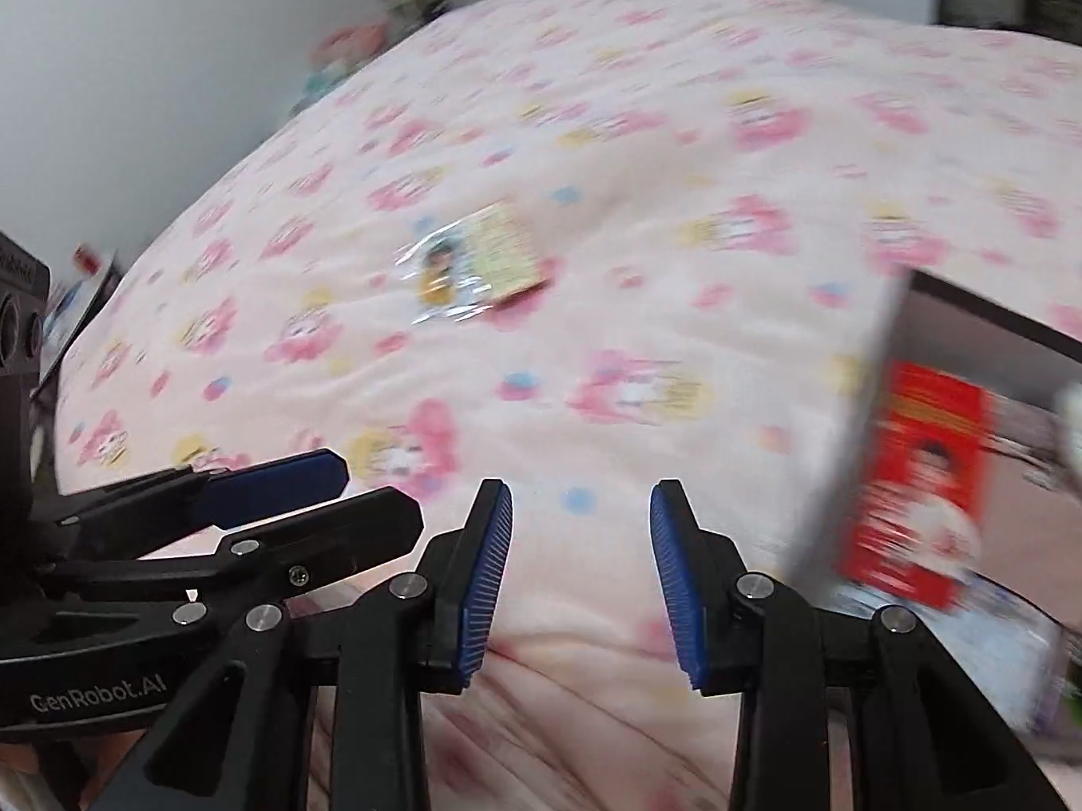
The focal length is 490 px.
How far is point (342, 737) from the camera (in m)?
0.04
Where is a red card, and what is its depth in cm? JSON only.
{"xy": [918, 482], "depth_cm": 21.8}
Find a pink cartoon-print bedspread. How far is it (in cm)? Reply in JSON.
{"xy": [667, 155], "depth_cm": 45.4}
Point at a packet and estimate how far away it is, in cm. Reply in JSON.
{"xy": [479, 267], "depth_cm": 43.2}
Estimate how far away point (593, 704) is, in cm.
21.1
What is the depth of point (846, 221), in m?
0.39
